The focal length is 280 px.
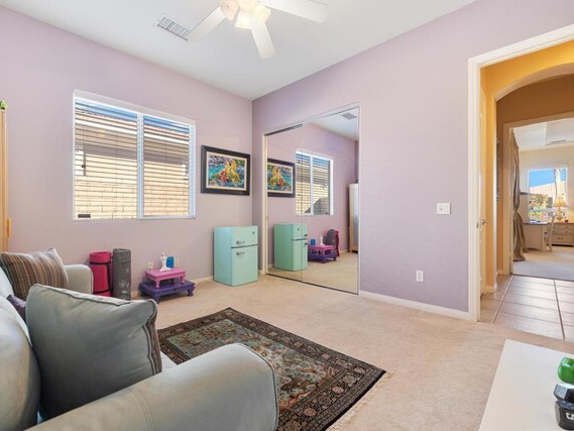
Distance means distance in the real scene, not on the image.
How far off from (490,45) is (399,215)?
169 cm

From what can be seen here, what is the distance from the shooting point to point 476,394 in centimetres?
156

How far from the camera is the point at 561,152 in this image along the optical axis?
7.96 m

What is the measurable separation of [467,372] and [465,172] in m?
1.72

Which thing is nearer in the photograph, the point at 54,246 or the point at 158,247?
the point at 54,246

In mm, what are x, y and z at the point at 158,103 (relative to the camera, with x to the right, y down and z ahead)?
(-1646, -1433, 3534)

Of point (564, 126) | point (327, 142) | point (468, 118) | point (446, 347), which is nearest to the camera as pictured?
point (446, 347)

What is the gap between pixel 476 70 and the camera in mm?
2585

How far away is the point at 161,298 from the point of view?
3251 mm

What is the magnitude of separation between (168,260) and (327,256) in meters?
2.32

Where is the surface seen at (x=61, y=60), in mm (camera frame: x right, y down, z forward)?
(-2322, -1593, 2806)

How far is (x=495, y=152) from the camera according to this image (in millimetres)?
3830

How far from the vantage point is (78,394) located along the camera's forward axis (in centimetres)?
66

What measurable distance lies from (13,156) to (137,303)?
9.74 ft

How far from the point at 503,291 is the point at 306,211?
2.73 metres

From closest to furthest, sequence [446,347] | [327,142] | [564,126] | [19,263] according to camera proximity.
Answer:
[19,263] < [446,347] < [327,142] < [564,126]

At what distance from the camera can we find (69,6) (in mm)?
2485

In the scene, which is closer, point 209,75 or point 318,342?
point 318,342

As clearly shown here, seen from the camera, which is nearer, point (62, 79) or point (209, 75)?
point (62, 79)

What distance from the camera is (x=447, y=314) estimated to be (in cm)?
272

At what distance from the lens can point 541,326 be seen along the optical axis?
2484mm

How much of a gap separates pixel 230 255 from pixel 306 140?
206 cm

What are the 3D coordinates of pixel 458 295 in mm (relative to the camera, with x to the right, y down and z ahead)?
(1610, 751, 2670)
